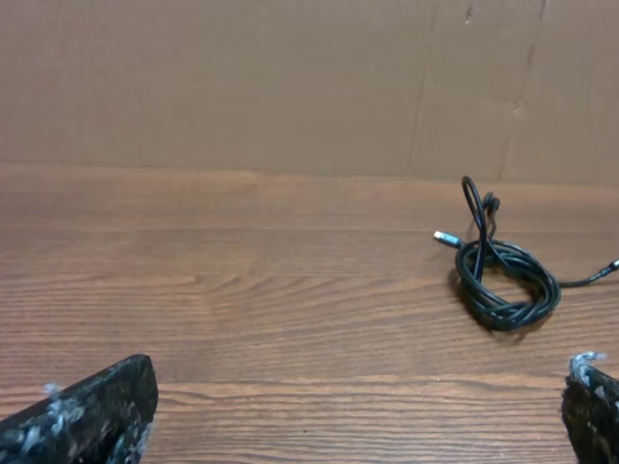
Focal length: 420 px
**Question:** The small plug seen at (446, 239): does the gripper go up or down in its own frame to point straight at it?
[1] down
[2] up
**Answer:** 1

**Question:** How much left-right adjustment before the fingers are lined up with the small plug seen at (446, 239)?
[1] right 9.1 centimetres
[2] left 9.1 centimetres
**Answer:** 1

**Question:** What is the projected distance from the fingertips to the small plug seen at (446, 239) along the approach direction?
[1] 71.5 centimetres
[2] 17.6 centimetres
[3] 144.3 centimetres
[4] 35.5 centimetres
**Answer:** 4

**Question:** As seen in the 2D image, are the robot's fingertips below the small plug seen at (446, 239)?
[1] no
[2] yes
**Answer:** 2

